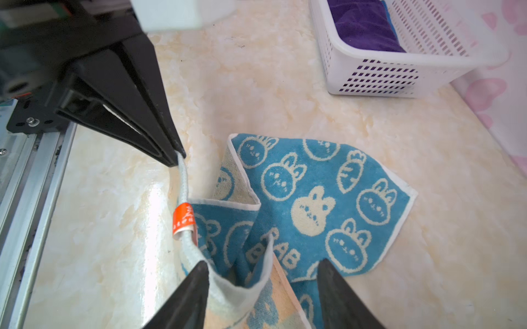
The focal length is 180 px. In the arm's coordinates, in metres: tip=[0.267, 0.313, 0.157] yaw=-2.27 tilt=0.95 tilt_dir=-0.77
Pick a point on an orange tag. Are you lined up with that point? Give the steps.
Orange tag: pixel (184, 221)
Where the gripper would land if it went straight down: (247, 269)
Offset right in the picture ≈ -0.045 m
Offset up in the picture ≈ 0.025 m
Picture right, in the arm's axes = (cos(yaw), sin(yaw)) = (cos(-2.27), sin(-2.27)) = (-0.644, -0.765)
Picture up, in the arm's axes = (-sin(yaw), cos(yaw)) = (0.765, -0.644)
Move = offset right * picture right + offset up * picture up = -0.045 * (-0.644, -0.765) + 0.025 * (0.765, -0.644) = (0.048, 0.018) m
Goal = tip + move = (0.267, 0.313) + (0.048, 0.018) = (0.315, 0.331) m
Length of the move = sqrt(0.048^2 + 0.018^2) = 0.051 m
Lined up (within 0.02 m)? 0.051 >= 0.02, so no
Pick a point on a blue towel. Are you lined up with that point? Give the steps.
Blue towel: pixel (310, 192)
Where the gripper would land if it went straight down: (247, 269)
Offset right in the picture ≈ 0.087 m
Offset up in the picture ≈ 0.090 m
Picture right, in the arm's axes = (cos(yaw), sin(yaw)) = (cos(-2.27), sin(-2.27)) = (-0.644, -0.765)
Picture up, in the arm's axes = (-sin(yaw), cos(yaw)) = (0.765, -0.644)
Move = offset right * picture right + offset up * picture up = 0.087 * (-0.644, -0.765) + 0.090 * (0.765, -0.644) = (0.013, -0.125) m
Goal = tip + move = (0.267, 0.313) + (0.013, -0.125) = (0.280, 0.188) m
Length of the move = sqrt(0.013^2 + (-0.125)^2) = 0.126 m
Lined up (within 0.02 m)? 0.126 >= 0.02, so no
